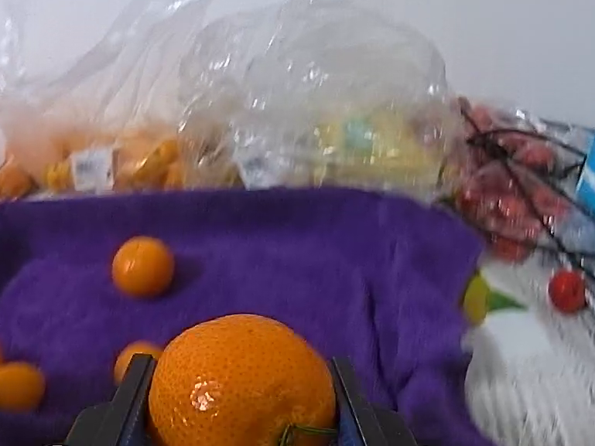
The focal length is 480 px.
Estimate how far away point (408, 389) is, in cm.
19.8
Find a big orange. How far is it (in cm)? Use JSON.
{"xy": [242, 407], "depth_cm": 9.5}
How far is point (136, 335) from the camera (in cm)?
28.2
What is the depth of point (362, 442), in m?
0.084
